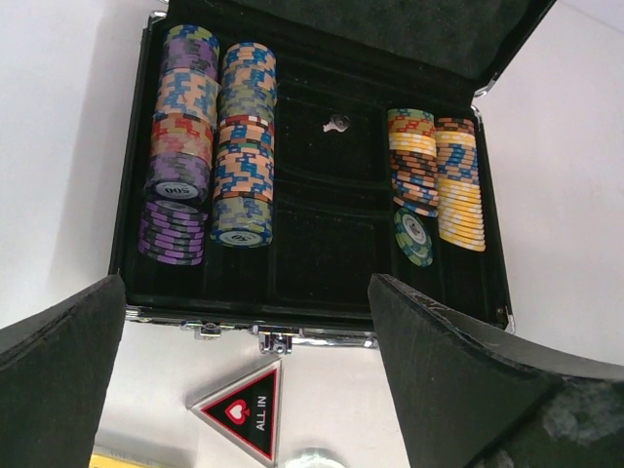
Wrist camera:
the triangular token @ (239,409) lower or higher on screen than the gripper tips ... lower
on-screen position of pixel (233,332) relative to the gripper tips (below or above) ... below
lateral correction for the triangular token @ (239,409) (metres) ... left by 0.006
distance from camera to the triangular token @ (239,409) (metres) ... 0.265
